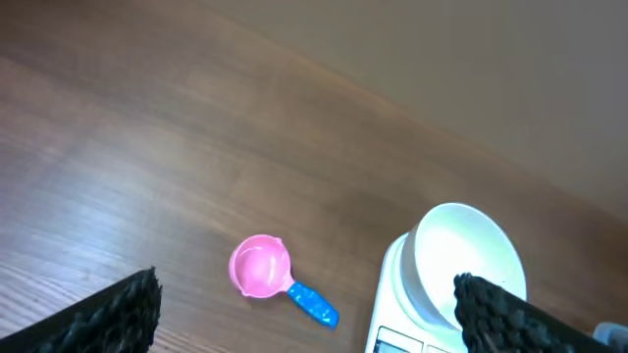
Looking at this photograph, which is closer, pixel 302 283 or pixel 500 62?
pixel 302 283

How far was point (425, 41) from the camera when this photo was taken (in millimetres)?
518

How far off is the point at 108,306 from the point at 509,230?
660mm

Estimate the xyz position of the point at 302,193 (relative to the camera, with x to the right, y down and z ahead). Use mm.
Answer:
(-18, 25, 483)

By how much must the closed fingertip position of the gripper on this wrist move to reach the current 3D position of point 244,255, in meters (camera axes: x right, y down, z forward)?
(-0.087, 0.064, 0.304)

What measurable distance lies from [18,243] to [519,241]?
743mm

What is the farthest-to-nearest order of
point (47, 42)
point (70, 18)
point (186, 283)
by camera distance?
point (70, 18) → point (47, 42) → point (186, 283)

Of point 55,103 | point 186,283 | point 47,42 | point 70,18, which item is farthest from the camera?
point 70,18

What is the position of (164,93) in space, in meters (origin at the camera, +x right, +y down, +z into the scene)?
(-0.229, -0.128, 0.482)

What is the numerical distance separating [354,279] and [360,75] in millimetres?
380

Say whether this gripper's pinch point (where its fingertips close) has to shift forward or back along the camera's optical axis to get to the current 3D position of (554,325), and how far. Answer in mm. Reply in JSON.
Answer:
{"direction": "back", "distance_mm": 30}

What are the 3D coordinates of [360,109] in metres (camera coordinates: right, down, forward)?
(0.086, -0.128, 0.597)

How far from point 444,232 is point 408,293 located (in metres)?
0.114

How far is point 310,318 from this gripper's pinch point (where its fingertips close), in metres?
0.346

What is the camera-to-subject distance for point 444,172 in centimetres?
59.6

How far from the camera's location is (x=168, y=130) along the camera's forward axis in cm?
45.8

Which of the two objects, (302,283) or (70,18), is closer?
(302,283)

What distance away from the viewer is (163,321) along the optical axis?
1.174 ft

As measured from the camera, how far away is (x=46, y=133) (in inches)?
15.91

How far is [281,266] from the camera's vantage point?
402mm

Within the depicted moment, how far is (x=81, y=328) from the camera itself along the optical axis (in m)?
0.065

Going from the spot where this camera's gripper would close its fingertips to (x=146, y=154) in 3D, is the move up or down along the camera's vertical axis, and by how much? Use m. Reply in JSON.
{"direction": "up", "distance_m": 0.065}

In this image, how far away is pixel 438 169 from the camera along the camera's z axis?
23.41 inches

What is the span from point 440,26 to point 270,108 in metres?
0.297

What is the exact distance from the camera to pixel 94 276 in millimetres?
356

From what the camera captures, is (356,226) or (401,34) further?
(401,34)

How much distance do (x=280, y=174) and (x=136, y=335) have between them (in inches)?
15.86
